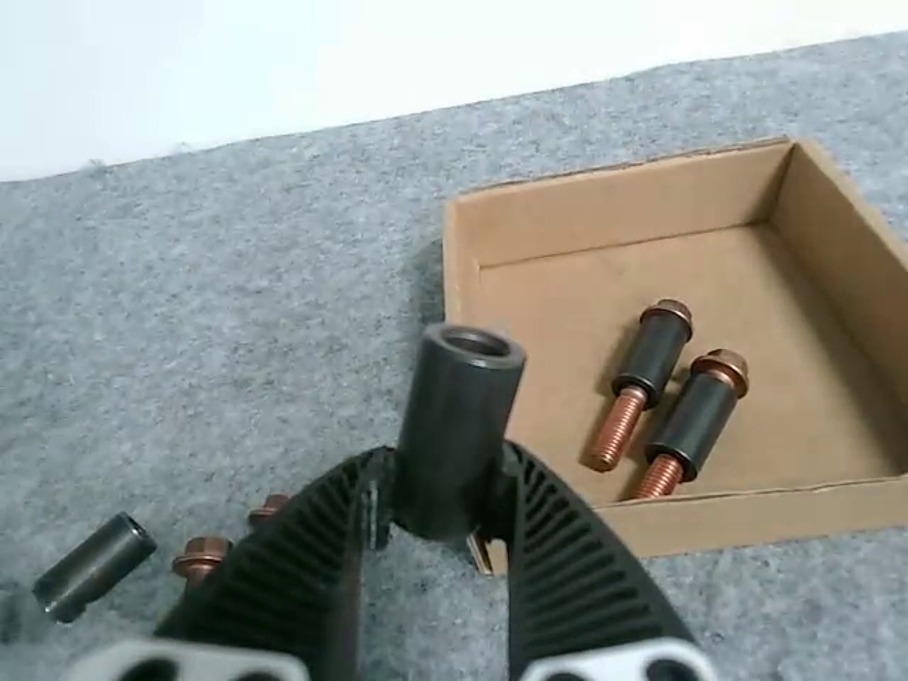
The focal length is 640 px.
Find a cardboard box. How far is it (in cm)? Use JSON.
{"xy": [624, 199], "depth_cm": 28.6}
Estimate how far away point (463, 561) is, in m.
0.208
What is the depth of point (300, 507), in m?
0.099
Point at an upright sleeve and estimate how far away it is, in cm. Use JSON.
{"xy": [457, 427], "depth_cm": 11.3}
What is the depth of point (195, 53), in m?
0.407
